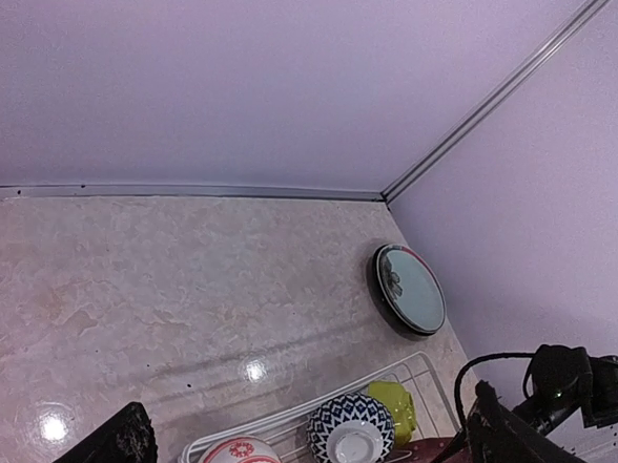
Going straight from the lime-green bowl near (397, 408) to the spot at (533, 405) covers 0.182 m.
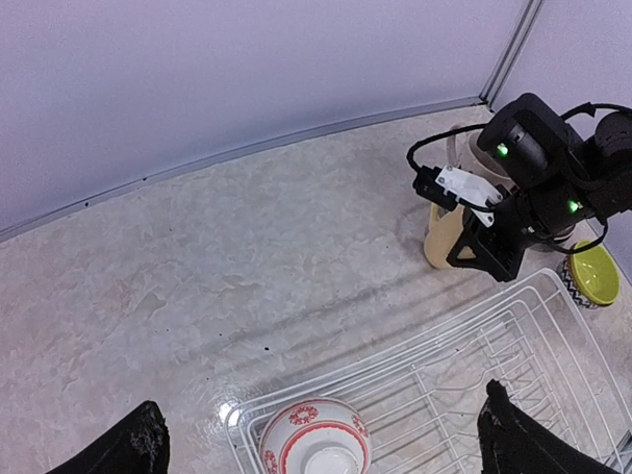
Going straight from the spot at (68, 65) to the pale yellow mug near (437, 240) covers 0.513 m.
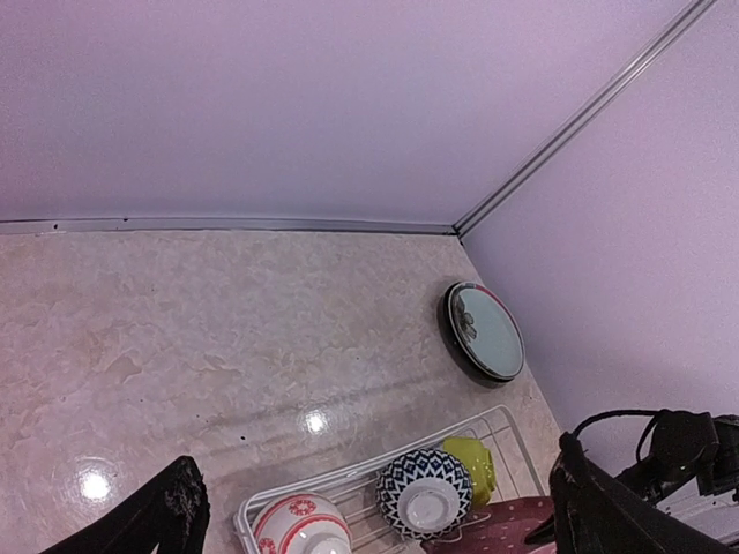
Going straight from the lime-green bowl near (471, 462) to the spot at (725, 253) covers 0.658 m.
